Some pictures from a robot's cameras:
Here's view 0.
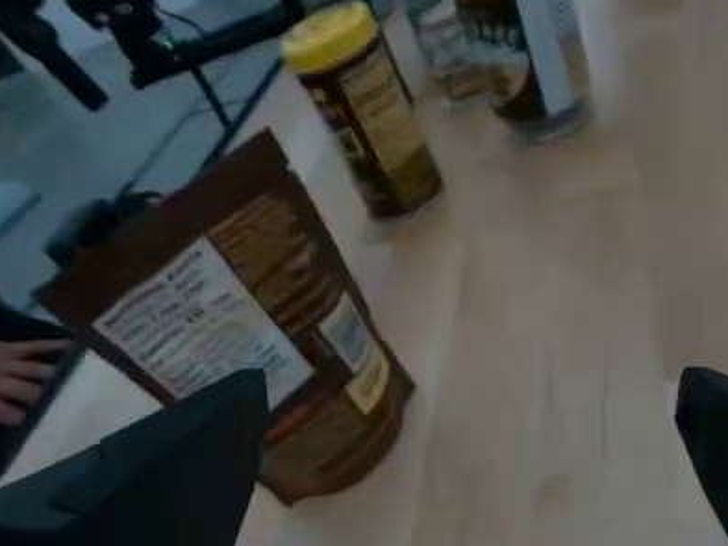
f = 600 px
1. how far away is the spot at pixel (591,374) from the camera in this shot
216 mm.
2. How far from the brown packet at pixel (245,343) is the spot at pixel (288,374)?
~19 mm
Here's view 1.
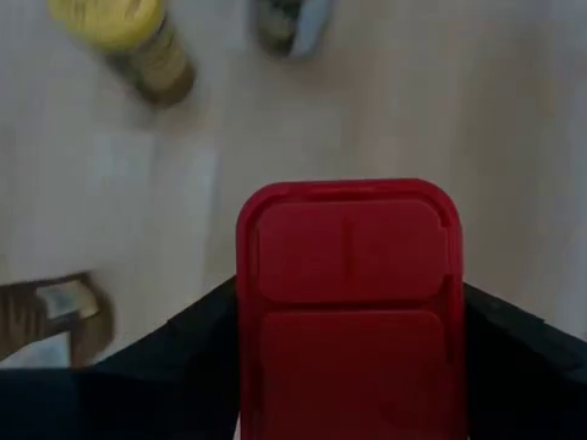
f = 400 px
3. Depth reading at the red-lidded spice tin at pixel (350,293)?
It's about 80 mm away.
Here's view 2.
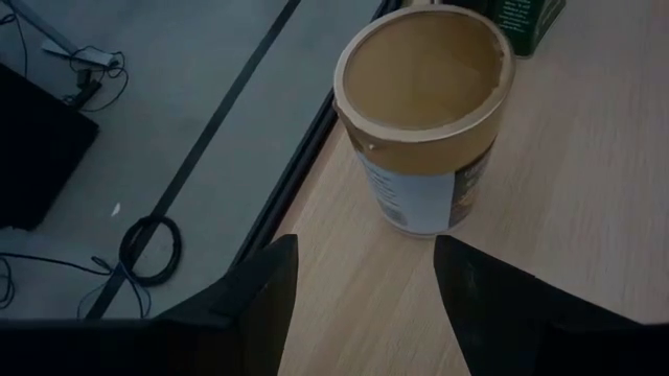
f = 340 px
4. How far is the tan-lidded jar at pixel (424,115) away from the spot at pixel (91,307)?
Estimated: 1668 mm.
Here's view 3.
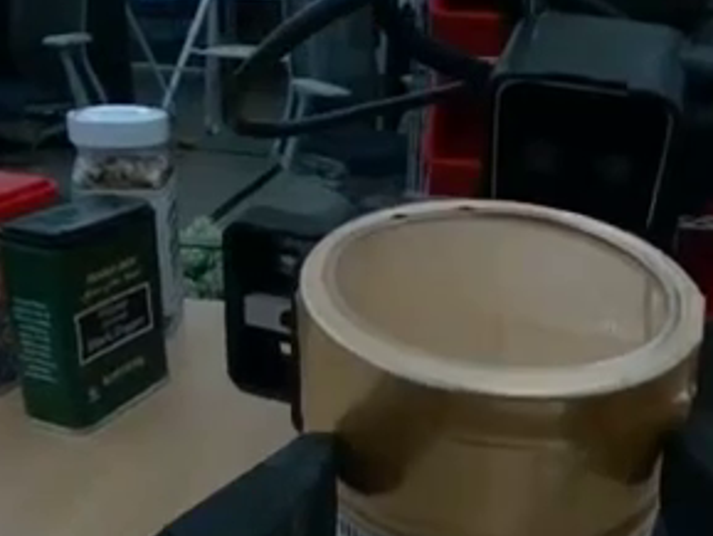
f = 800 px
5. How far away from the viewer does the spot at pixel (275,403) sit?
Maybe 348 mm.
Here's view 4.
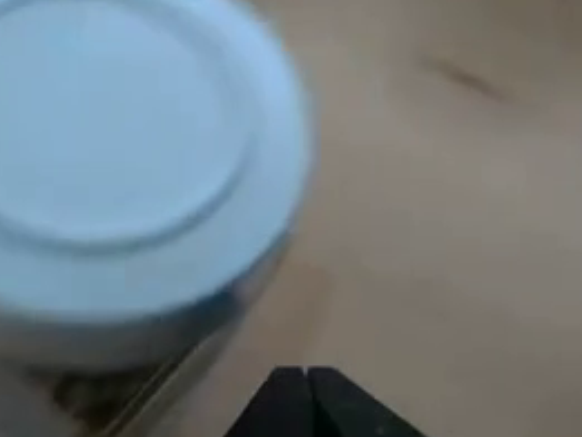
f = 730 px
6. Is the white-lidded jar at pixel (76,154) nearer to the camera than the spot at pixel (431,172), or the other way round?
The white-lidded jar at pixel (76,154) is the nearer one.
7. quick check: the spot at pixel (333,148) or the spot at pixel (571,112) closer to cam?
The spot at pixel (333,148) sits closer.
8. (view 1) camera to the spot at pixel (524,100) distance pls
The spot at pixel (524,100) sits about 304 mm away.
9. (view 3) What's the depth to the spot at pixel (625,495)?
Estimated at 103 mm.
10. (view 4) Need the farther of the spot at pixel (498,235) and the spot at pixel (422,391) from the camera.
The spot at pixel (498,235) is the more distant one.
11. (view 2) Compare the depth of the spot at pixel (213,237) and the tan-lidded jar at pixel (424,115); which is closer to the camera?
The tan-lidded jar at pixel (424,115) is in front.
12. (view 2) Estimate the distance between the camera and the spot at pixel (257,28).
The spot at pixel (257,28) sits about 1789 mm away.
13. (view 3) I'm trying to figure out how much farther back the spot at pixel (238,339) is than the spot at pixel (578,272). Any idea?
About 115 mm.
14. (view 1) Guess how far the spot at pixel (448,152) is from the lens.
Around 299 mm.
